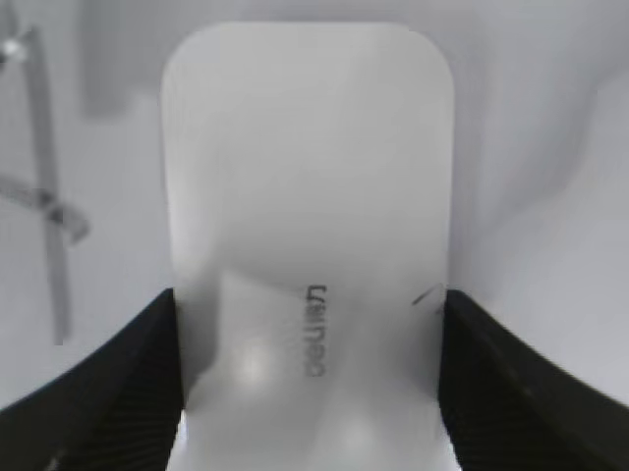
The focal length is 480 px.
Prompt: Depth check: which is nearer the camera, the eraser at <306, 187> or the spot at <136, 256>?
Response: The nearer one is the eraser at <306, 187>.

Prompt: Judging from the image, how far is the eraser at <306, 187> from the spot at <136, 256>?
Response: roughly 5.2 centimeters

Prompt: ok so the spot at <155, 329> and the spot at <599, 350>, which one is further away from the camera in this shot
Response: The spot at <599, 350> is more distant.

Prompt: How far away from the viewer does the spot at <1, 387> sit?
Response: Approximately 13.1 centimeters.

Prompt: Could you estimate how far the spot at <95, 196> is from the camera?
Response: It's roughly 11.9 centimeters from the lens.

